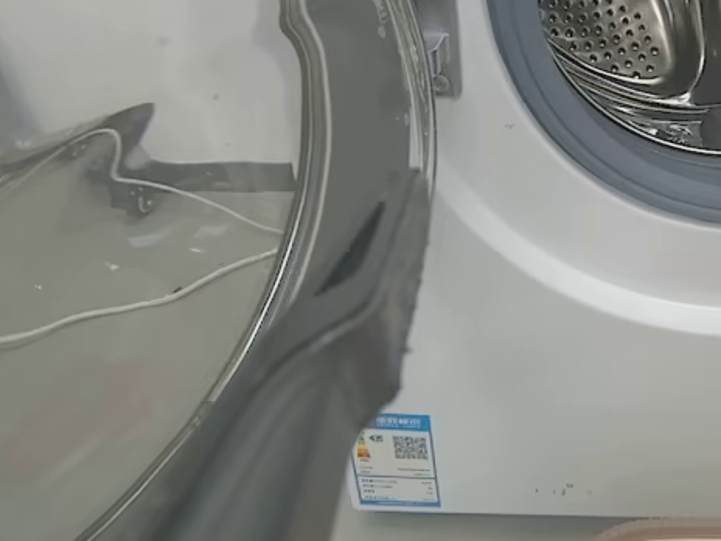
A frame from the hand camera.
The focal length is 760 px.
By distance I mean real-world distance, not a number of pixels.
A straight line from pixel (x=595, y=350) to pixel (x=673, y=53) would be 41.1 centimeters long.
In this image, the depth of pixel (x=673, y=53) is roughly 77.6 centimeters.
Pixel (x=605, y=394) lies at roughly 56.8 centimeters from the camera.
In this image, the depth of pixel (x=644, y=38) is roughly 77.2 centimeters.
